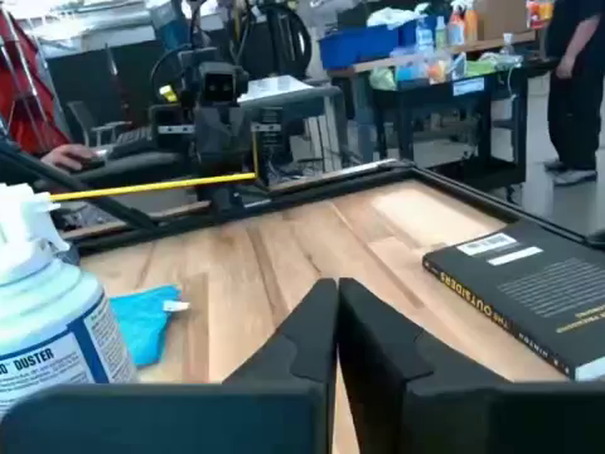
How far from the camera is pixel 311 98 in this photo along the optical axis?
1030 mm

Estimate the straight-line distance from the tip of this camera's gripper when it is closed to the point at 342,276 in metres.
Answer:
0.384

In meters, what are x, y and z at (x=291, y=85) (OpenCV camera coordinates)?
(-0.029, -0.388, 1.121)

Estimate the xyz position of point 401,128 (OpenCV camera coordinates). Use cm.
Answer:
(55.6, -55.5, 230.2)

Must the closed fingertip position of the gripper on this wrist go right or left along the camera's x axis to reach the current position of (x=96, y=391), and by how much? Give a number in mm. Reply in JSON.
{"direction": "left", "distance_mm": 27}

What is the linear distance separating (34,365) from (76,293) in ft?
0.113

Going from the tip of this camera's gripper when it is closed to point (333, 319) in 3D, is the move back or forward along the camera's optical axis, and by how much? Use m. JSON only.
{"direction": "back", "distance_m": 0.032}

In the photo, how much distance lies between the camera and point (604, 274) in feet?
1.247

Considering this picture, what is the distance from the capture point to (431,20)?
8.230ft

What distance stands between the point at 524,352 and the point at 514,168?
8.167 feet

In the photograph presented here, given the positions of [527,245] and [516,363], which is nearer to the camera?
[516,363]

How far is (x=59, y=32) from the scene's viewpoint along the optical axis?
145.63 inches

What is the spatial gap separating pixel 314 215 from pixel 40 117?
9.704 ft

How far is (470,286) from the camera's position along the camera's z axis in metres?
0.403

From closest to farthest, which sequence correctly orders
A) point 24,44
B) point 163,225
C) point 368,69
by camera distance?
point 163,225 → point 368,69 → point 24,44

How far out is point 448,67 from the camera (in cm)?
235.2

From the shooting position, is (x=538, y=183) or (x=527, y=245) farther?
(x=538, y=183)

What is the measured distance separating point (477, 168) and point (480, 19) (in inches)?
35.91

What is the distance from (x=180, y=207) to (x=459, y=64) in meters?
2.047

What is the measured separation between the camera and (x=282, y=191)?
0.808m

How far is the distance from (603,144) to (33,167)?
403.0 cm

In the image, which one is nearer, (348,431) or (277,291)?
(348,431)

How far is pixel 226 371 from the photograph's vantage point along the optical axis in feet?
1.200

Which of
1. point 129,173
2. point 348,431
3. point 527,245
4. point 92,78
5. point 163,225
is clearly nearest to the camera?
point 348,431

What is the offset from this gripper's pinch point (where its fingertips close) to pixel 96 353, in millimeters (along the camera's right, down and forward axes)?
(-109, 42, 85)

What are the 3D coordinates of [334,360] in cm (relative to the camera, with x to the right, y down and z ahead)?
(0.5, 2.1, 6.6)

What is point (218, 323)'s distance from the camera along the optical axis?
1.445 feet
